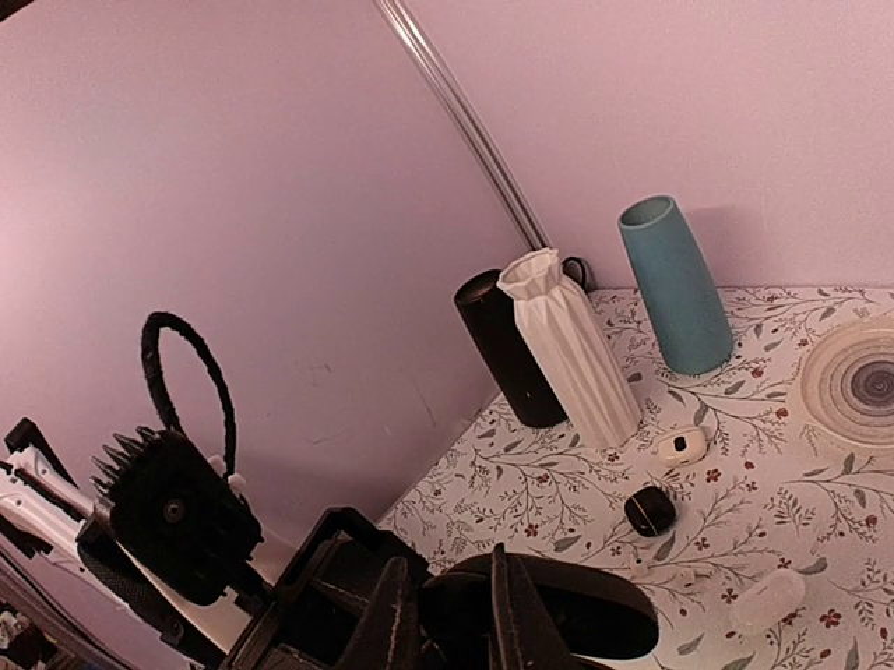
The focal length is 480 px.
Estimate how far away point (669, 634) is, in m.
0.31
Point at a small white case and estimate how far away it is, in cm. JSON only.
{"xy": [685, 445], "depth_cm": 45.6}
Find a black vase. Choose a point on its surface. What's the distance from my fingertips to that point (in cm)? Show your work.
Where the fingertips would meet: pixel (455, 575), depth ≈ 9.3 cm
Black vase: pixel (485, 307), depth ≈ 55.5 cm
Ahead = object depth - fingertip depth = 55.5 - 9.3 = 46.2 cm
Right of the fingertips ≈ 4.1 cm
Down from the fingertips ≈ -8.1 cm
Distance = √(ahead² + right² + down²) = √(46.2² + 4.1² + (-8.1)²) = 47.1 cm
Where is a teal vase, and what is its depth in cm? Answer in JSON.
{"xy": [678, 289], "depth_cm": 48.4}
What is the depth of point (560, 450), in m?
0.58
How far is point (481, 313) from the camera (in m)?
0.56
